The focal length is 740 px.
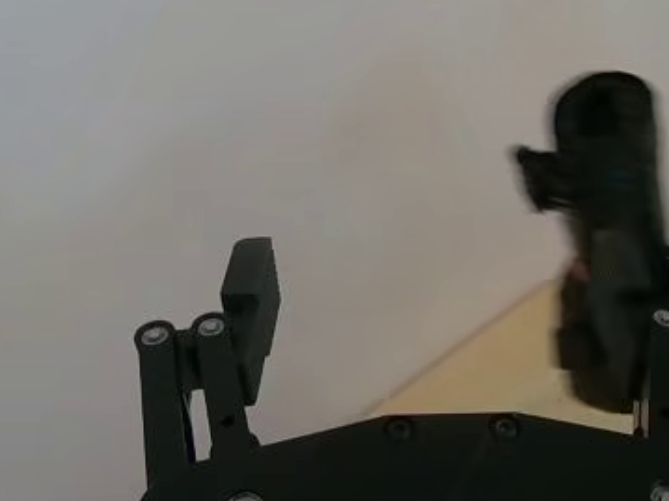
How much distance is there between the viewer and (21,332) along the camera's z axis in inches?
12.35

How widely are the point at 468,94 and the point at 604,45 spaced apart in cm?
15.5

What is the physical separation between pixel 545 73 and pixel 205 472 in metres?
0.44

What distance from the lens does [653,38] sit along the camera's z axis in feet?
1.88

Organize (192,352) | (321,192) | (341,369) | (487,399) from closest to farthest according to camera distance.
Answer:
(192,352), (321,192), (341,369), (487,399)

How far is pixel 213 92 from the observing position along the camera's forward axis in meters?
0.33

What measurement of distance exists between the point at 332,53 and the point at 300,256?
0.358 ft

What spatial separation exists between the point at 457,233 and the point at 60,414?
264 millimetres

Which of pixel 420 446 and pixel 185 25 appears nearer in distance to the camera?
pixel 420 446

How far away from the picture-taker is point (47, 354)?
324 mm

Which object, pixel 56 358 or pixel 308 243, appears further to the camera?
pixel 308 243

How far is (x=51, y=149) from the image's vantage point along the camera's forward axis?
11.57 inches

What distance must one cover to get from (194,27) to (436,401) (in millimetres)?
319

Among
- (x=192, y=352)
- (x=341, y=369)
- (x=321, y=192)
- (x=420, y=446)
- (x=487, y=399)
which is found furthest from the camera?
(x=487, y=399)

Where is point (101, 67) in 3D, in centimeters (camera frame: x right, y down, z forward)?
(-9.1, -7.2, 29.4)

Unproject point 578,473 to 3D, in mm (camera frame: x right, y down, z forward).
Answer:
(37, 33, 109)

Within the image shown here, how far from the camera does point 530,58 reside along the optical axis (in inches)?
18.58

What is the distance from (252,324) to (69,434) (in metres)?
0.22

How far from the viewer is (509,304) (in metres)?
0.56

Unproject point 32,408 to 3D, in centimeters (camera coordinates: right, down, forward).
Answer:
(-12.6, 6.6, 32.8)

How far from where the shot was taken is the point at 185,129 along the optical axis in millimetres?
328

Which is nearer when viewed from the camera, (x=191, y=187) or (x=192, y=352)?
(x=192, y=352)

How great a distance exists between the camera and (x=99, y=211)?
0.32m
